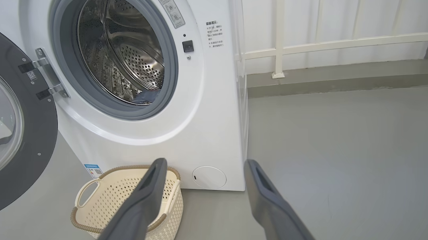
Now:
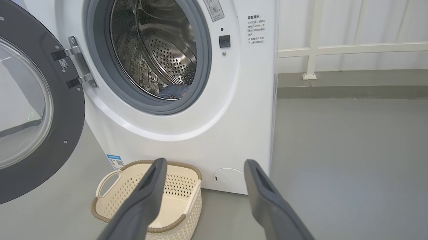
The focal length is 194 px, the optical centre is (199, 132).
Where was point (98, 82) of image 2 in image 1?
[69, 92]
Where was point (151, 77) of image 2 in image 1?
[125, 84]
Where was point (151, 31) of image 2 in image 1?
[121, 40]
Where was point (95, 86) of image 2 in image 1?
[66, 96]
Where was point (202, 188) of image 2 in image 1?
[182, 188]
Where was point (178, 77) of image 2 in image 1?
[152, 82]
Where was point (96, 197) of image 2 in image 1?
[75, 207]
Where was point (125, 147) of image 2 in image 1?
[102, 154]
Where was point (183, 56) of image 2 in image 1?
[155, 62]
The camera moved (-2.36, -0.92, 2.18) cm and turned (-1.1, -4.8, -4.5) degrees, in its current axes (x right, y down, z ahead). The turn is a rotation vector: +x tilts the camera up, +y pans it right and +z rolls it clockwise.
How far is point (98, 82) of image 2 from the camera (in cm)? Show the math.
In image 1: (69, 92)
Lens distortion: small
Without the rotation = (69, 92) rotated by (1.1, 4.8, 4.5) degrees = (94, 81)
Disparity in x = 94 - 98 = -4 px, too small to triangulate
Depth ≈ 52.1 cm
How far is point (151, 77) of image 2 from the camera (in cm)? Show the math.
In image 1: (125, 84)
Lens distortion: small
Without the rotation = (125, 84) rotated by (1.1, 4.8, 4.5) degrees = (147, 76)
Disparity in x = 147 - 151 = -4 px, too small to triangulate
Depth ≈ 71.6 cm
